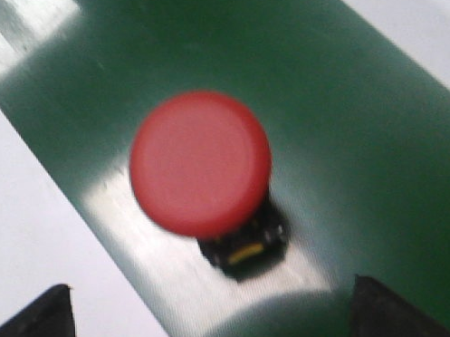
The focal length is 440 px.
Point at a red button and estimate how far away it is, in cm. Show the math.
Position in the image: (201, 153)
Endpoints: (188, 235), (212, 91)
Apparent size = sqrt((212 - 188)**2 + (235 - 91)**2) = 146 px
Physical size ~ 3.8 cm
Distance from the camera = focal length * physical size / apparent size = 440 * 3.8 / 146 = 11.5 cm
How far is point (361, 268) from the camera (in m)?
0.172
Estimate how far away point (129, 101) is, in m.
0.211
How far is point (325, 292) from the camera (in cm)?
17.3
